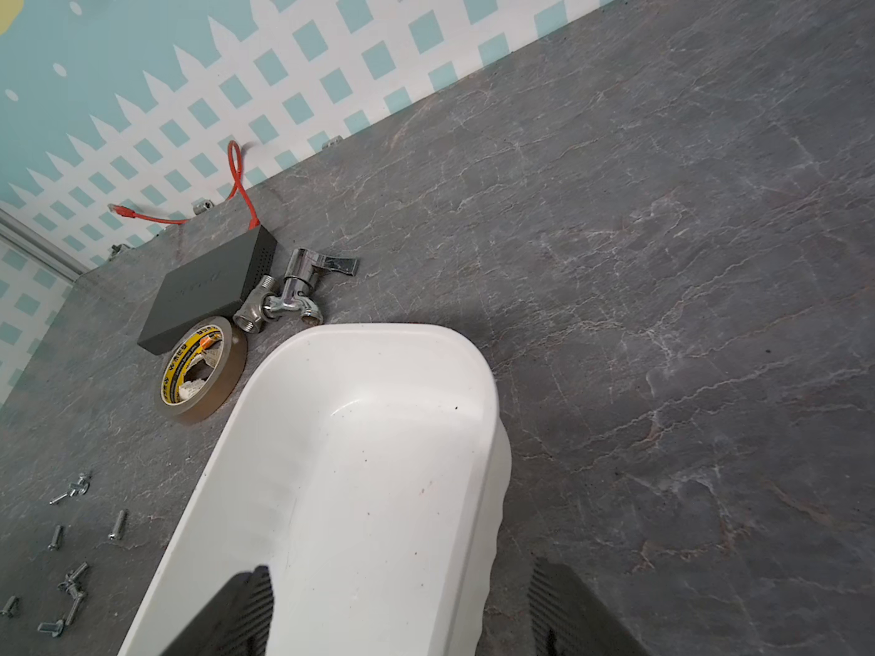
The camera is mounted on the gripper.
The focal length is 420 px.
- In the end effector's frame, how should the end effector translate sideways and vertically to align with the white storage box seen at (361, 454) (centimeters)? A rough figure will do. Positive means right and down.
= (-3, 8)
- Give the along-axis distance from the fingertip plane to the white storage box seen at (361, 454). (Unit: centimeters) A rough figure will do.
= 16
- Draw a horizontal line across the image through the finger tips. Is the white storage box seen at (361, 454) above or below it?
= above
